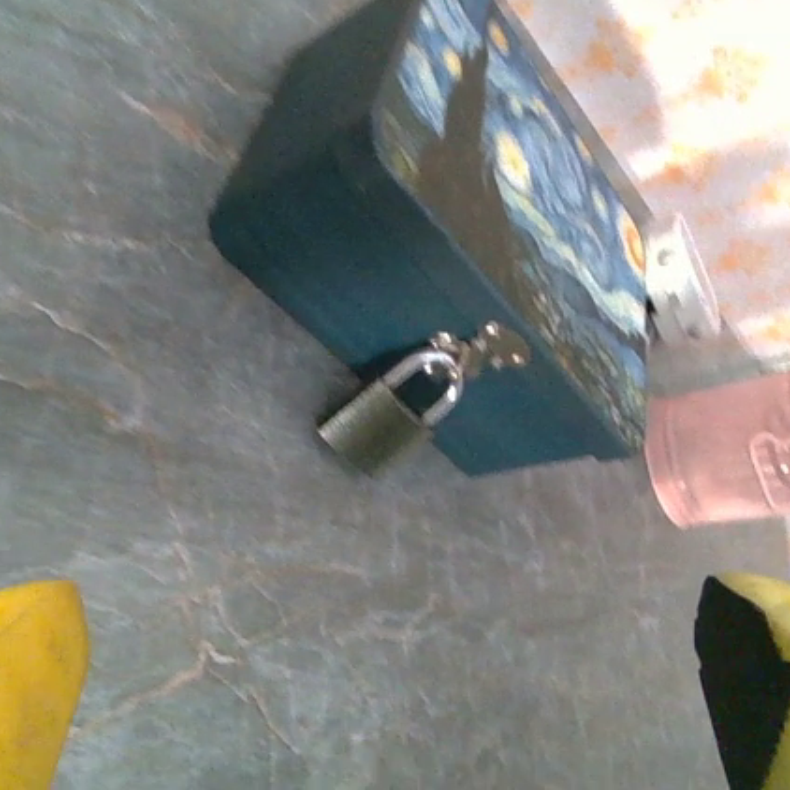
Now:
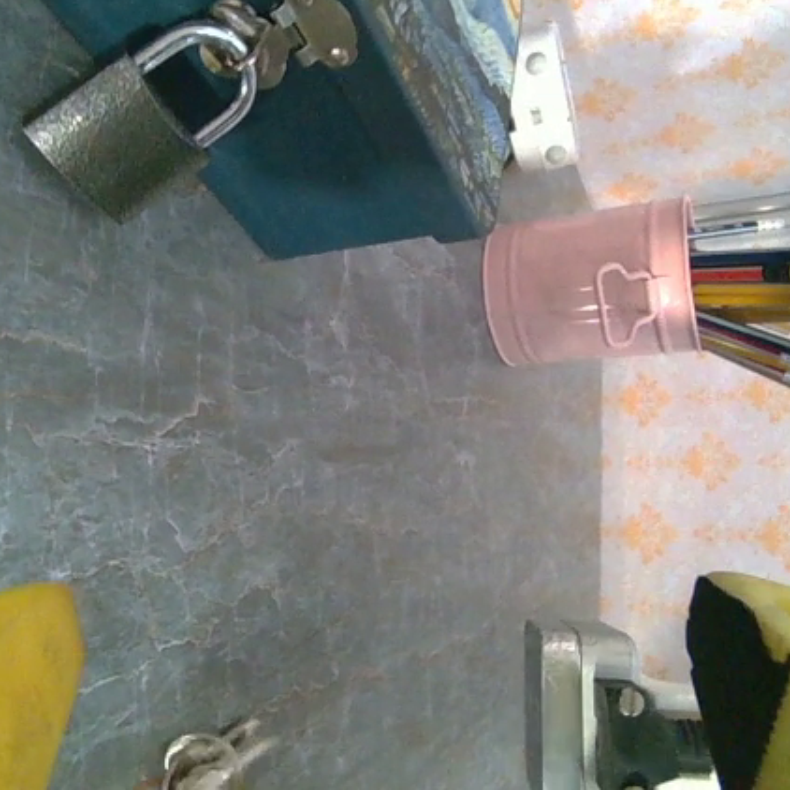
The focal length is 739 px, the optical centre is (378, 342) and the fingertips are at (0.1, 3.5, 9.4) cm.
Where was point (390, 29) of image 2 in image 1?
[550, 338]
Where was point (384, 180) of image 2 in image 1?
[554, 426]
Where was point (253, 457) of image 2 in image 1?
[473, 639]
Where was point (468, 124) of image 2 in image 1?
[613, 375]
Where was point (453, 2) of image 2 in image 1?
[591, 290]
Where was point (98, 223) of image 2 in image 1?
[360, 481]
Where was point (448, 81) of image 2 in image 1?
[594, 351]
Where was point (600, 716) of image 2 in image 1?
out of view
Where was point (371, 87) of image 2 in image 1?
[540, 373]
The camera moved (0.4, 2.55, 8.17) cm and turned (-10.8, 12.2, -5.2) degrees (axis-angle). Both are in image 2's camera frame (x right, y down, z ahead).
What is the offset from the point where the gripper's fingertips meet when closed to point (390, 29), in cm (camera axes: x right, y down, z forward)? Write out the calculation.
Same point in image 1: (550, 338)
Lens distortion: small
Corrected for the turn = (550, 338) rotated by (10.8, -12.2, 5.2) degrees = (397, 207)
Disparity in y = 207 - 29 = 178 px
Pixels from centre = 207 - 342 = -135 px
Depth = (focal length * move down - pixels from centre * move ahead) / disparity = (739 * 2.55 - (-135) * 8.17) / 178 = (1884.45 - (-1102.95)) / 178 = 2987.4 / 178 = 16.8 cm
Right of the camera = (x - centre x) * depth / focal length = (390 - 378) * 16.8 / 739 = 0.3 cm
Down from the camera = (y - centre y) * depth / focal length = (29 - 342) * 16.8 / 739 = -7.1 cm
Offset = (right, down, depth) - fingertips = (0.3, -7.1, 16.8) - (0.1, 3.5, 9.4) = (0.2, -10.6, 7.4) cm
Between the fingers? no
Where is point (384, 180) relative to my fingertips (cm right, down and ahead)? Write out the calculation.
Same point in image 1: (554, 426)
Lens distortion: small
Corrected for the turn = (554, 426) rotated by (10.8, -12.2, 5.2) degrees = (391, 294)
Disparity in y = 294 - 180 = 114 px
Pixels from centre = 294 - 342 = -48 px
Depth = (focal length * move down - pixels from centre * move ahead) / disparity = (739 * 2.55 - (-48) * 8.17) / 114 = (1884.45 - (-392.16)) / 114 = 2276.61 / 114 = 20.0 cm
Right of the camera = (x - centre x) * depth / focal length = (384 - 378) * 20.0 / 739 = 0.2 cm
Down from the camera = (y - centre y) * depth / focal length = (180 - 342) * 20.0 / 739 = -4.4 cm
Offset = (right, down, depth) - fingertips = (0.2, -4.4, 20.0) - (0.1, 3.5, 9.4) = (0.1, -7.9, 10.6) cm
Between the fingers? no
